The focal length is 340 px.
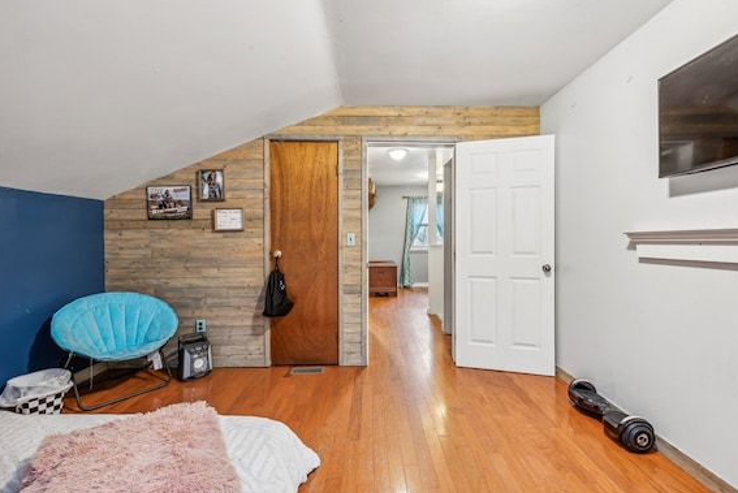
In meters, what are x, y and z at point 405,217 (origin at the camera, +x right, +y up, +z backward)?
(0.89, 0.70, -8.20)

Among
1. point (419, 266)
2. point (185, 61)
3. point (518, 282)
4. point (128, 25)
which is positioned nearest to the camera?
point (128, 25)

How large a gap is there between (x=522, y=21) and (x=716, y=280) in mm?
1660

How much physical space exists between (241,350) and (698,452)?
3137 millimetres

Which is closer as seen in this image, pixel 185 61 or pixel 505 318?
pixel 185 61

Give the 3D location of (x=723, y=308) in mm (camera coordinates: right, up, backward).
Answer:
(1588, -279, -1495)

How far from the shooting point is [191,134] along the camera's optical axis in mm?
2662

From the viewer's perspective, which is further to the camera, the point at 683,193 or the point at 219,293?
the point at 219,293

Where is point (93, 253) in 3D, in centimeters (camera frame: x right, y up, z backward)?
(-236, -5, -302)

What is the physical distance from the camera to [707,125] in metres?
1.49

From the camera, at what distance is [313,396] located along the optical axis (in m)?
2.59

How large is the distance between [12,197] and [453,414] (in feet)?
10.7

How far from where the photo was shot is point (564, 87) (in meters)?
2.71

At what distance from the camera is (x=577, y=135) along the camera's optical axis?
8.35 ft

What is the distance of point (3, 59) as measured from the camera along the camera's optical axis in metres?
1.45

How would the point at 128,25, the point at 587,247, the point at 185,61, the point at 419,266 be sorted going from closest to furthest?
1. the point at 128,25
2. the point at 185,61
3. the point at 587,247
4. the point at 419,266

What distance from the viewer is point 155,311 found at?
2.85 meters

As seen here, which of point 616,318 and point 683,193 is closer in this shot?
point 683,193

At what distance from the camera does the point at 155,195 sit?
3.12 meters

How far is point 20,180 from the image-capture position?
2305mm

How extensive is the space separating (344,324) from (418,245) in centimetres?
523

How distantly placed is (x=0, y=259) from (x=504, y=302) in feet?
11.8

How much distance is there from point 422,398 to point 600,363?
4.11 feet
